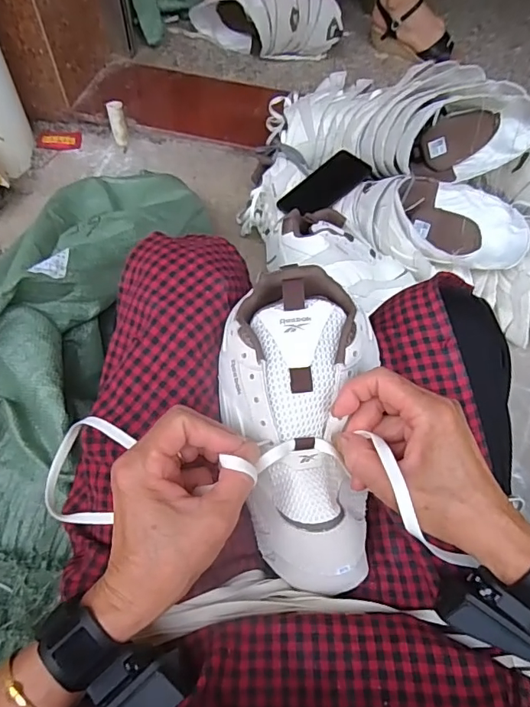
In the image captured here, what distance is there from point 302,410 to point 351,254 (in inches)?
17.12

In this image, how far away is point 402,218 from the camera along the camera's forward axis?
0.751m

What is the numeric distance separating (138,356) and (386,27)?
113.0 cm

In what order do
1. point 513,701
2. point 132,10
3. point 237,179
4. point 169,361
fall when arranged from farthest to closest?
point 132,10 > point 237,179 > point 169,361 > point 513,701

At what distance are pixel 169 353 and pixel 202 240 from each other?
0.121 m

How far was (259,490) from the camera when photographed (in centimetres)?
34.4

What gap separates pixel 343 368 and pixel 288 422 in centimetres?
5.5

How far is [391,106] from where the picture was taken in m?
0.816

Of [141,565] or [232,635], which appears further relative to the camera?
[232,635]

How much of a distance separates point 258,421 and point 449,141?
690 millimetres

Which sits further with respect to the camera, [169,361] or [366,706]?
[169,361]

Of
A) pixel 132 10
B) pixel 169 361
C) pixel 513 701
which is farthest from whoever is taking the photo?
pixel 132 10

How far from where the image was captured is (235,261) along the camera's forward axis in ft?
1.417

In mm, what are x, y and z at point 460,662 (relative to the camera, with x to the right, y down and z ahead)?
(122, 192, 289)

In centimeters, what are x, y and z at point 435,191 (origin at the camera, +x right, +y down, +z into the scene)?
(28.0, -26.4, 81.3)

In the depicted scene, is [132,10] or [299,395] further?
[132,10]

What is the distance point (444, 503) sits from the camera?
28.9 centimetres

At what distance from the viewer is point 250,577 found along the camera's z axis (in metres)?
0.361

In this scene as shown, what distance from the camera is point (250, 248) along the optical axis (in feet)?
3.045

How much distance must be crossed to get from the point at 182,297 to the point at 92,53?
3.157ft

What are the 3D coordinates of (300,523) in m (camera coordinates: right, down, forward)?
(0.024, 0.114, 0.318)

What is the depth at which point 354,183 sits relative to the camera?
830mm

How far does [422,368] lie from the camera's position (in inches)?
14.74
